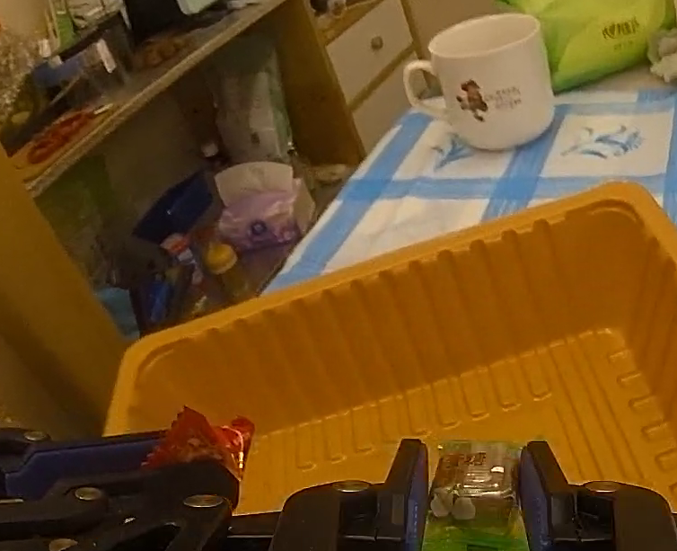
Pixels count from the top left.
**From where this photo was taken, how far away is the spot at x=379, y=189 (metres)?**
0.509 m

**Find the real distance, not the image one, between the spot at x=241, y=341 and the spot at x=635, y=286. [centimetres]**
19.1 cm

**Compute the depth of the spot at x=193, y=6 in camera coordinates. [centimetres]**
97.0 cm

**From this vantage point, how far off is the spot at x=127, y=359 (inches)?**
13.2 in

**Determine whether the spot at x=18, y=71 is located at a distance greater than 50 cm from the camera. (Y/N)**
Y

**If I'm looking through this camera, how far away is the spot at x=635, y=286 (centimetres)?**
28.7 cm

